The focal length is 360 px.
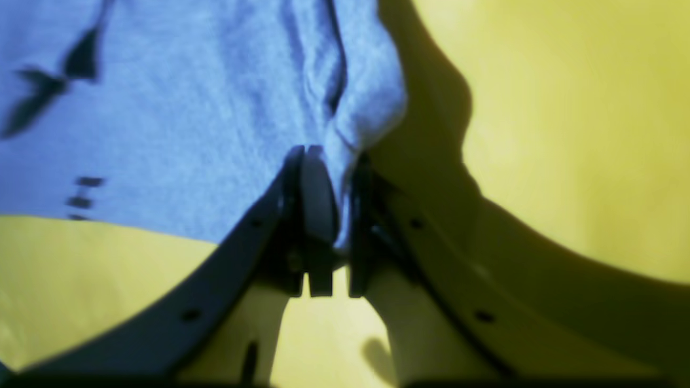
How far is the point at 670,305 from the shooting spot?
0.09 meters

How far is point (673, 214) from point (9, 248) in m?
0.47

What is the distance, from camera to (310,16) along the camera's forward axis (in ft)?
0.39

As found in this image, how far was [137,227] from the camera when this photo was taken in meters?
0.20

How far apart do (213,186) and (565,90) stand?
13.5 centimetres

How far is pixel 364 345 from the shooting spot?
0.13 meters

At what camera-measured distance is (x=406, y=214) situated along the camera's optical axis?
8.8 centimetres

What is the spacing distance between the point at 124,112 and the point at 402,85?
164mm

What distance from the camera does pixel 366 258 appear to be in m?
0.09

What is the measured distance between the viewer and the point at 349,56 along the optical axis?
0.11 metres

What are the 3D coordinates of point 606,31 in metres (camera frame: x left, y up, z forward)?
(-0.064, 0.040, 0.089)

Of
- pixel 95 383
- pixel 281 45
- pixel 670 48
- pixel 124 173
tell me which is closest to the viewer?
pixel 95 383

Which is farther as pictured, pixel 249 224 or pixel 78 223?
pixel 78 223

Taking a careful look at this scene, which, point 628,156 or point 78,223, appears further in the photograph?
point 78,223

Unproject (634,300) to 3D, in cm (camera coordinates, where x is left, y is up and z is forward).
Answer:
(-7.0, -2.6, 8.9)

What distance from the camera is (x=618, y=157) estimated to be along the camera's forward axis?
0.09 m

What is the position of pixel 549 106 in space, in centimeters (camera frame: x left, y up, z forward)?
(-5.4, 2.3, 9.6)

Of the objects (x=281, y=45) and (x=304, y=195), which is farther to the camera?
(x=281, y=45)

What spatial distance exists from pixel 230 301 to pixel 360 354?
0.276 ft

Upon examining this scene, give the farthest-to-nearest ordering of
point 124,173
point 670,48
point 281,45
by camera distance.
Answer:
point 124,173 → point 281,45 → point 670,48

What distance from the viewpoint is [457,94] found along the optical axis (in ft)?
0.36

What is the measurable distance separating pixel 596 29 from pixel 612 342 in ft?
0.26

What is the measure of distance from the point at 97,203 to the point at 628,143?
0.26 metres
